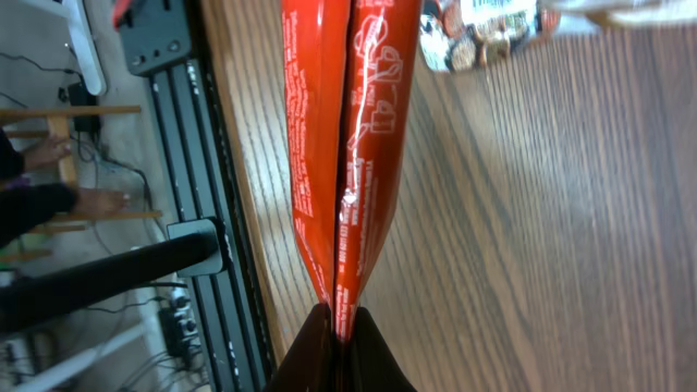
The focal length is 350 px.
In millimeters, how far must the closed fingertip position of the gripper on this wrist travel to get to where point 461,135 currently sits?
184

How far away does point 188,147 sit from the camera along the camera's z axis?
0.316m

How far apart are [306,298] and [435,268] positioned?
0.361 feet

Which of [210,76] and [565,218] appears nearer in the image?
[565,218]

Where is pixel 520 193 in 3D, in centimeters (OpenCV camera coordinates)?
(11.5, -0.1, 23.2)

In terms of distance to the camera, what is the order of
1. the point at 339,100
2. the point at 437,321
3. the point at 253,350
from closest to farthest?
the point at 339,100 → the point at 437,321 → the point at 253,350

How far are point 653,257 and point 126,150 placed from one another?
1156 millimetres

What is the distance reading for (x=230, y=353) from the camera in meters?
0.316

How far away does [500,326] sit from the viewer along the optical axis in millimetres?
242

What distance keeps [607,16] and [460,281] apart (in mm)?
187

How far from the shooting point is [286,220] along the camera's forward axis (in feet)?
0.965

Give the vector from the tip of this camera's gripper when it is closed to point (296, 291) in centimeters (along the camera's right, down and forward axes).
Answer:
(-4.1, 4.6, 20.2)

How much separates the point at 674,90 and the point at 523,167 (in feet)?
0.289

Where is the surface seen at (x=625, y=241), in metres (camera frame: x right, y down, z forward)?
(0.171, 0.028, 0.214)

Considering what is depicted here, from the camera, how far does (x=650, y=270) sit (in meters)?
0.211

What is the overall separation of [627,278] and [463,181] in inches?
4.49

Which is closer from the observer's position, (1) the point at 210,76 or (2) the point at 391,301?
(2) the point at 391,301

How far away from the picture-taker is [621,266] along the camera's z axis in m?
0.216

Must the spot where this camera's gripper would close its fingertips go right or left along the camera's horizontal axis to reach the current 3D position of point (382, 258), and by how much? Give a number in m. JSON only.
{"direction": "right", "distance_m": 0.029}

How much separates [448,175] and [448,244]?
49mm

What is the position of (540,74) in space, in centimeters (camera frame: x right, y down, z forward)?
(12.4, -7.7, 22.3)

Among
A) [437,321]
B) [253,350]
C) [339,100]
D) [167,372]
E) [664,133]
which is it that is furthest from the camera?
[167,372]

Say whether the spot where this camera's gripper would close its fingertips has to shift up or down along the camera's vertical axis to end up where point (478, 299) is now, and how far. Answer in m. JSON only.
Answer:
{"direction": "down", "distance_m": 0.039}

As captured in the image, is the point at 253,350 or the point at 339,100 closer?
the point at 339,100

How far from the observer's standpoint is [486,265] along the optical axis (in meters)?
0.243

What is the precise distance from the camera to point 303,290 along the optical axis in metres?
0.295

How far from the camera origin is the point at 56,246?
46.42 inches
